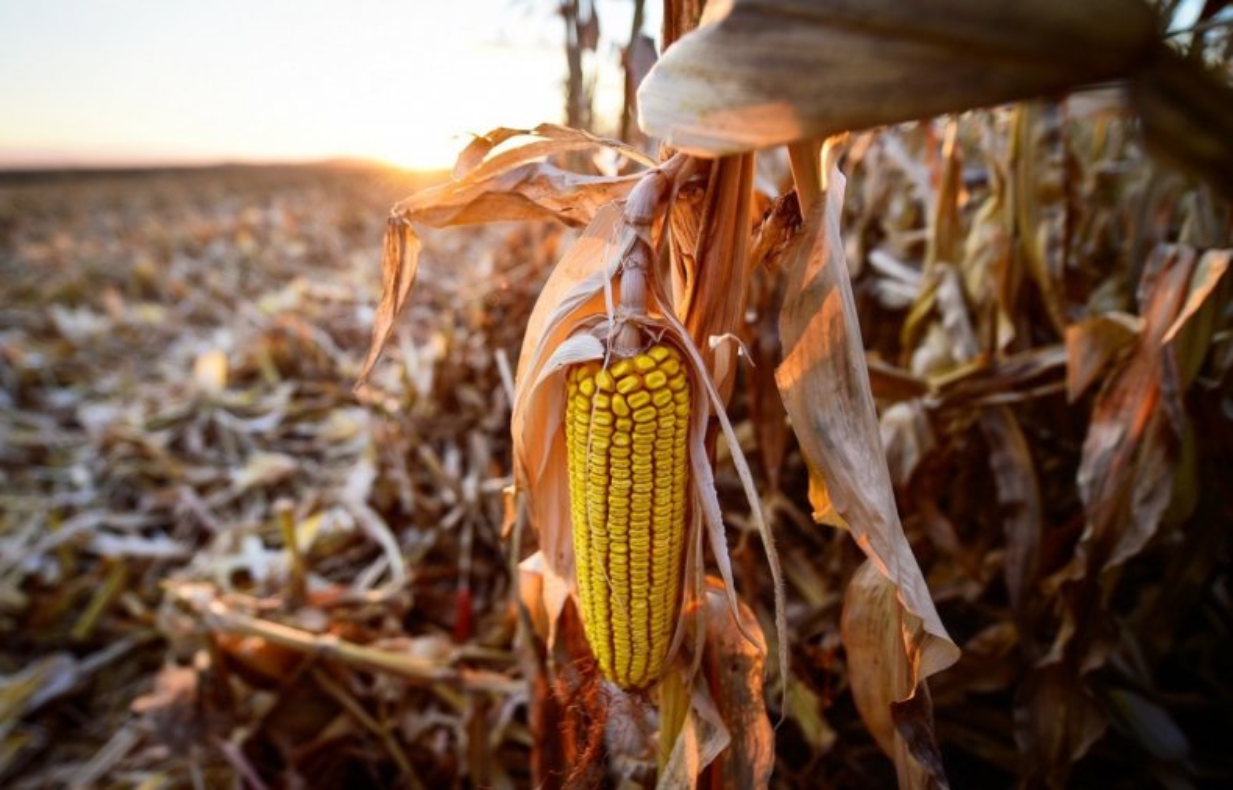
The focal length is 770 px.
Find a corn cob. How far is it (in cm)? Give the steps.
Pixel: (628, 505)
Opposite edges: (628, 358), (628, 686)
Span in pixels = 686 − 358 = 328 px
Actual span ≈ 17.5 cm
Distance = focal length × actual span ÷ span in pixels = 770 × 17.5 ÷ 328 = 41.1 cm
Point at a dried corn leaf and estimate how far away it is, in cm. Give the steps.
Pixel: (851, 451)
Opposite edges: (832, 166), (884, 742)
Span in pixels = √((884 − 832)² + (742 − 166)²) = 578 px
Actual span ≈ 31.8 cm
Distance = focal length × actual span ÷ span in pixels = 770 × 31.8 ÷ 578 = 42.4 cm
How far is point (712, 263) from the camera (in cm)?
43.1
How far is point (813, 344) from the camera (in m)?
0.43
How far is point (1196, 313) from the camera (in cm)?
62.9
